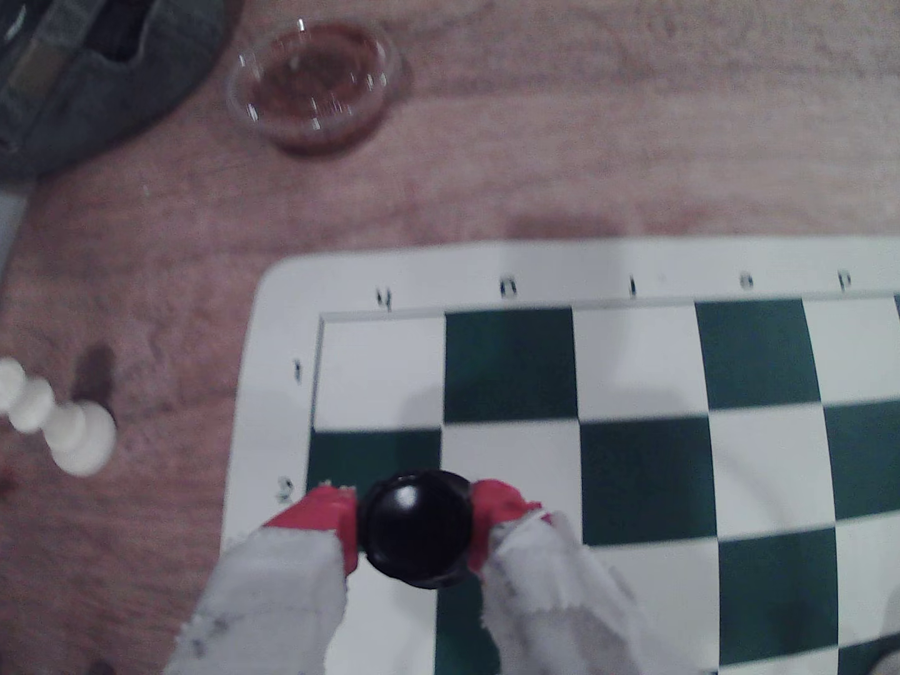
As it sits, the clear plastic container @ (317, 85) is 1 inch tall.
